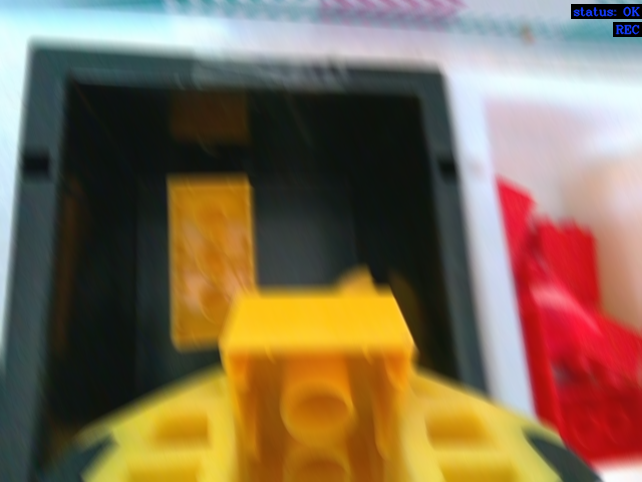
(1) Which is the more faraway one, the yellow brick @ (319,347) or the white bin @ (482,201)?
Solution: white bin
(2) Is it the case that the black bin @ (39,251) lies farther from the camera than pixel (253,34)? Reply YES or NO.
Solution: NO.
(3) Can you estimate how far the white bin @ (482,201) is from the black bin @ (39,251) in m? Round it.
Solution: 0.12
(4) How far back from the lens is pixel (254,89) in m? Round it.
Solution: 0.12
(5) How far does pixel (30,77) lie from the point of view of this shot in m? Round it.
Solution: 0.10
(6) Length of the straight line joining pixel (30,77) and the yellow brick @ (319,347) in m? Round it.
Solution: 0.10
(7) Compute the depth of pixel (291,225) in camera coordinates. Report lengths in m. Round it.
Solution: 0.18
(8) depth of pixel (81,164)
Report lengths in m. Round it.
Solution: 0.11
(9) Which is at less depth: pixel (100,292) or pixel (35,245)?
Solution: pixel (35,245)
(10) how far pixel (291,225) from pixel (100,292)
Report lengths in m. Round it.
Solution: 0.08
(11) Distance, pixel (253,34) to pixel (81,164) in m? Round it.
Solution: 0.14
